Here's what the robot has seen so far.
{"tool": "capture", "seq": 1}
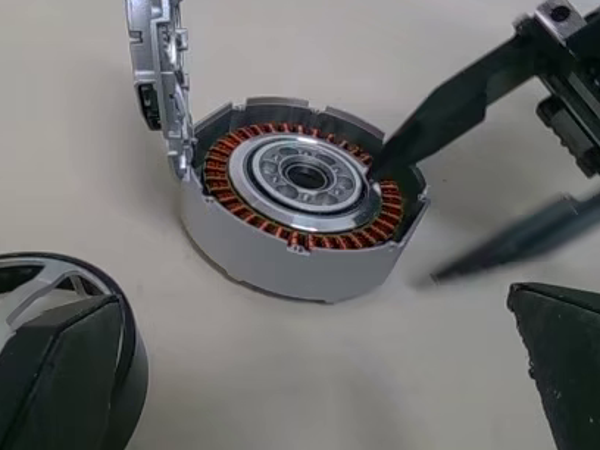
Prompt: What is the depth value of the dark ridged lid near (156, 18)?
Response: ~13.5 cm

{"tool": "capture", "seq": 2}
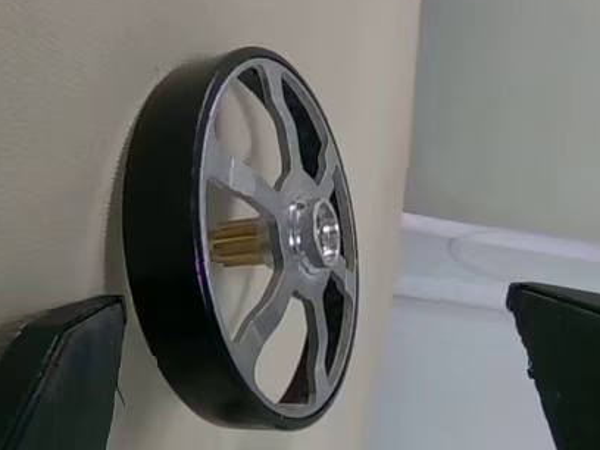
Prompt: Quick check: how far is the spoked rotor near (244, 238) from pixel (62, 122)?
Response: ~5.0 cm

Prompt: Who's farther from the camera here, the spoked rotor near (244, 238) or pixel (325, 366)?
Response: pixel (325, 366)

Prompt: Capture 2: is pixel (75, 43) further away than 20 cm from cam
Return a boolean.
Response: false

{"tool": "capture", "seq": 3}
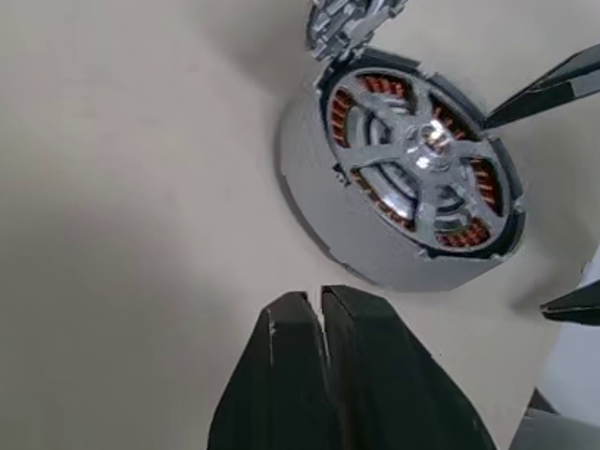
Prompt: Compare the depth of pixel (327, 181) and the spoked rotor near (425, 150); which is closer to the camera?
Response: pixel (327, 181)

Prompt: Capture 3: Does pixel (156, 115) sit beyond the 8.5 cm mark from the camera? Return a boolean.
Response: true

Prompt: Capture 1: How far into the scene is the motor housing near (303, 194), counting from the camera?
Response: ~19.5 cm

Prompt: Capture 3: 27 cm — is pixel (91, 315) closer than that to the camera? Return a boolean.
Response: true

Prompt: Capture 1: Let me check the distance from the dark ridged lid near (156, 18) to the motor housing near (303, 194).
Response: ~7.9 cm

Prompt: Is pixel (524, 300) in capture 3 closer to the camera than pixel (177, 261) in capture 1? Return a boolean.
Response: false

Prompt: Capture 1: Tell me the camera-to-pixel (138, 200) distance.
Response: ~19.4 cm

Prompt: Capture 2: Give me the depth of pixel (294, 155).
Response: ~15.0 cm

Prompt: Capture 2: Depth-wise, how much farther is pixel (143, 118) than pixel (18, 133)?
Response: ~2.5 cm

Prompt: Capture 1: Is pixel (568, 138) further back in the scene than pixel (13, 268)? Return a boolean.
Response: true

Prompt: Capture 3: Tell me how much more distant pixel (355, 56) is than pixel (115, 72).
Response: ~4.1 cm

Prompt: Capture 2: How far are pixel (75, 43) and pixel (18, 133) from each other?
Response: ~2.0 cm

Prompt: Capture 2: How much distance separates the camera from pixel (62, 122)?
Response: ~9.3 cm

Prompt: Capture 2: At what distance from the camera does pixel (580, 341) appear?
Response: ~8.7 cm

